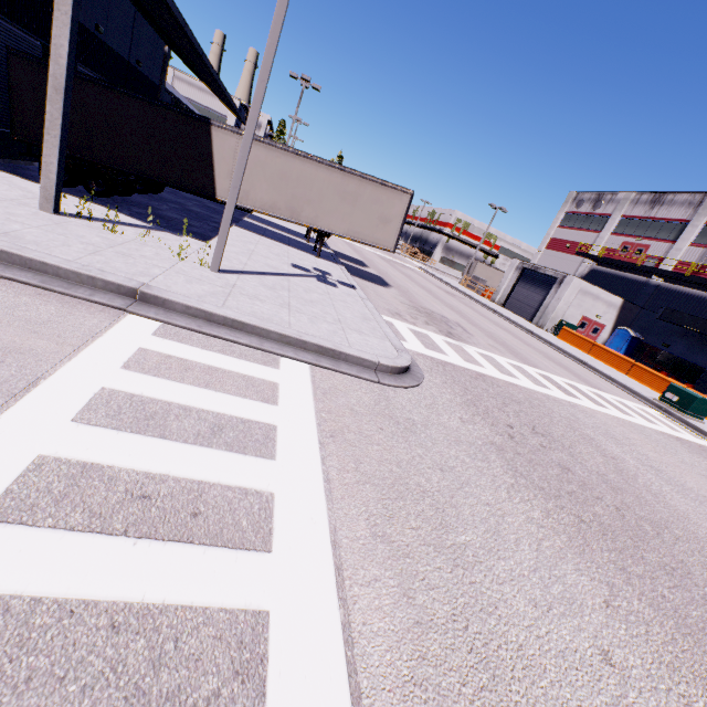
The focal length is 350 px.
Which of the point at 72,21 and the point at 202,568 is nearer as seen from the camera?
the point at 202,568

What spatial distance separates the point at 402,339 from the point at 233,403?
21.9 ft

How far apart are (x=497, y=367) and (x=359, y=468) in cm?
906

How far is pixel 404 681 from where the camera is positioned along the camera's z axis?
7.64 feet

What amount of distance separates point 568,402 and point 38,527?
12.5 metres

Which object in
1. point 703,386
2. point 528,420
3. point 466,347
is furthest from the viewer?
point 703,386

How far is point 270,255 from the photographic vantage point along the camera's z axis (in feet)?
41.2

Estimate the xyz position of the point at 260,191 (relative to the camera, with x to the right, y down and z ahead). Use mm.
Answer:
(-3951, -6849, 14961)

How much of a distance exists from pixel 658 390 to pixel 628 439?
1508cm

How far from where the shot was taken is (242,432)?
3920 millimetres

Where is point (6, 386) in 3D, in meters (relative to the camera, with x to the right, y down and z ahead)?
(-3.17, 0.30, 3.22)

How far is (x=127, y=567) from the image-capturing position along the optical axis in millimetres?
2301

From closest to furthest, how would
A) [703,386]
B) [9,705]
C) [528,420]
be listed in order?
[9,705] < [528,420] < [703,386]

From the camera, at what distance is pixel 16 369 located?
3.45 m

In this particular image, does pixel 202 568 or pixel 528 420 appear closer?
pixel 202 568

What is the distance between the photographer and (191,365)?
187 inches

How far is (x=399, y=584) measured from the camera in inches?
116

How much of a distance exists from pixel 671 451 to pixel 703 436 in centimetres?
636

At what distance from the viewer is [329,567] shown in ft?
9.37

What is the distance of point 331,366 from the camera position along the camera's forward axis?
635cm

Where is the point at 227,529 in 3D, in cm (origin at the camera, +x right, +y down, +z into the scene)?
(-100, 140, 280)

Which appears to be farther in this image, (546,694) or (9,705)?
(546,694)

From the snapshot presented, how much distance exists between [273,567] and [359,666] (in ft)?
2.81
